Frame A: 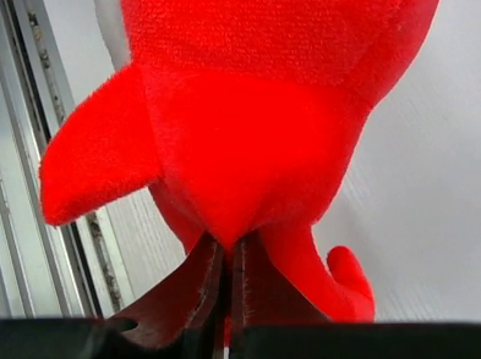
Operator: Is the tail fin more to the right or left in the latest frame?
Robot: Left
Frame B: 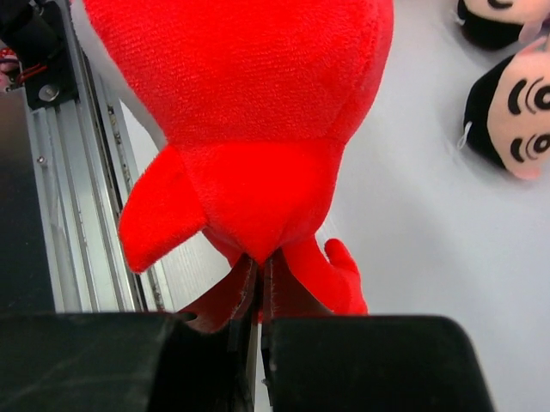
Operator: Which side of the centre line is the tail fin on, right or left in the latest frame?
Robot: Left
